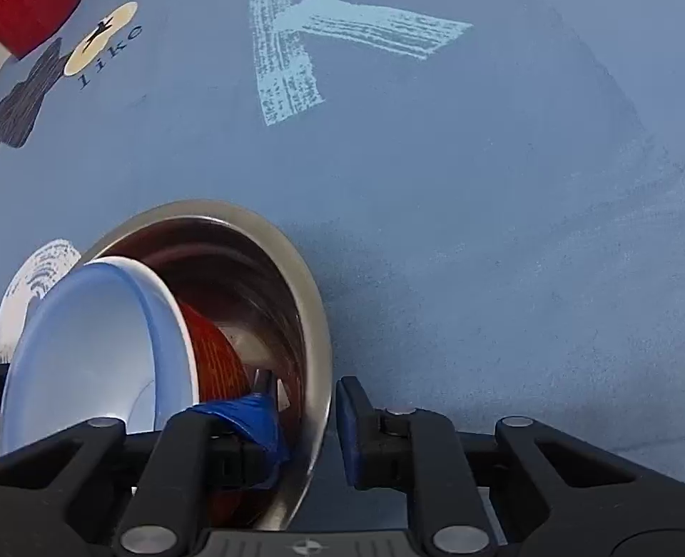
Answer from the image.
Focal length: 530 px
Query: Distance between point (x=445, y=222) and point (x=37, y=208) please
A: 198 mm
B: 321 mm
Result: B
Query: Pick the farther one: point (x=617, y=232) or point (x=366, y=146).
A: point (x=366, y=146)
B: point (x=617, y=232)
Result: A
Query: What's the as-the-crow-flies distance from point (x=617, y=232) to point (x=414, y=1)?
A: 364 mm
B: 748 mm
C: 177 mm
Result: C
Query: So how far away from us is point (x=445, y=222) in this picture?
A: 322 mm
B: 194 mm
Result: B
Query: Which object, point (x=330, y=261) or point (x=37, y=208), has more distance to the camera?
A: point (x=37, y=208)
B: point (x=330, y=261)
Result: A
